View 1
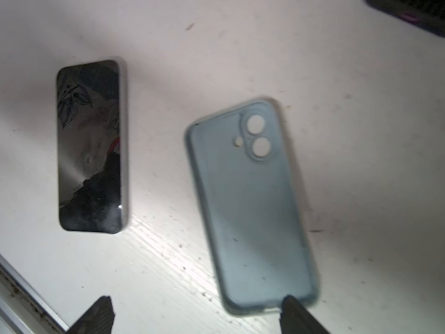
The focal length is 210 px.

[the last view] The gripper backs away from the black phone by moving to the right.
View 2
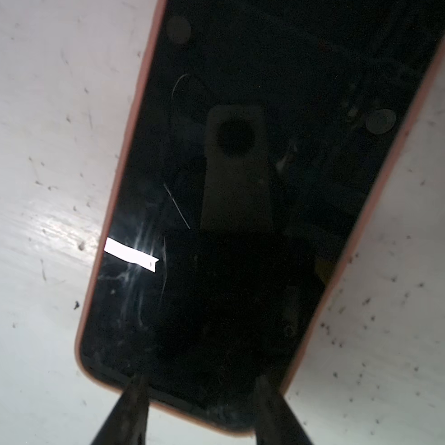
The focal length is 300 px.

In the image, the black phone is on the right.
